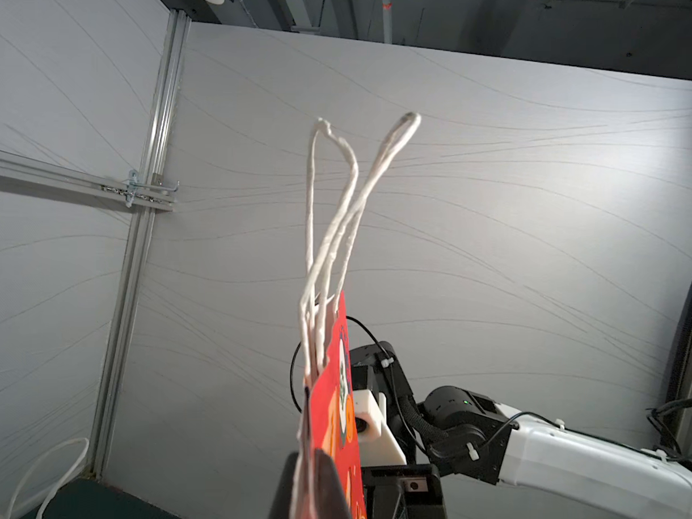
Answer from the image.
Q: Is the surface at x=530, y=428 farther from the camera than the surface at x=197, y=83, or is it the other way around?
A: the surface at x=197, y=83
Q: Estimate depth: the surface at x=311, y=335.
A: about 124 millimetres
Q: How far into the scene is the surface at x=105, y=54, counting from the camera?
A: about 621 millimetres
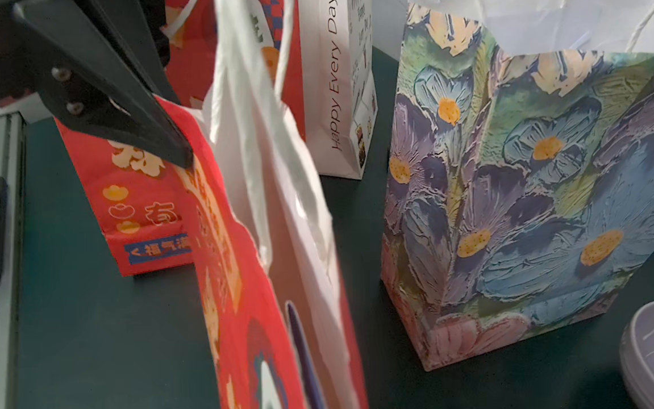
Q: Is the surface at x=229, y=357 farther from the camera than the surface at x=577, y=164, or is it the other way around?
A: the surface at x=577, y=164
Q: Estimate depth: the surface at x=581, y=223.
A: about 282 millimetres
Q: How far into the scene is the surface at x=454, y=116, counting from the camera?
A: about 244 millimetres
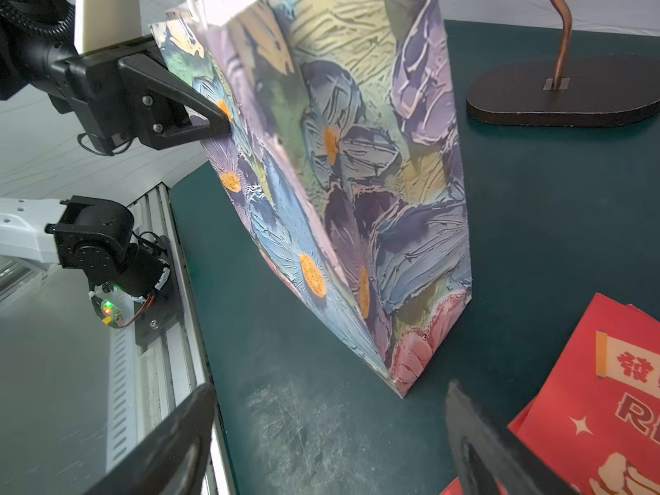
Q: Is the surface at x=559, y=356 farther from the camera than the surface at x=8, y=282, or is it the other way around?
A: the surface at x=8, y=282
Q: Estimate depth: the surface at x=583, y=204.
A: about 293 millimetres
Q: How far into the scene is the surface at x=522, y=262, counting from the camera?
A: about 280 millimetres
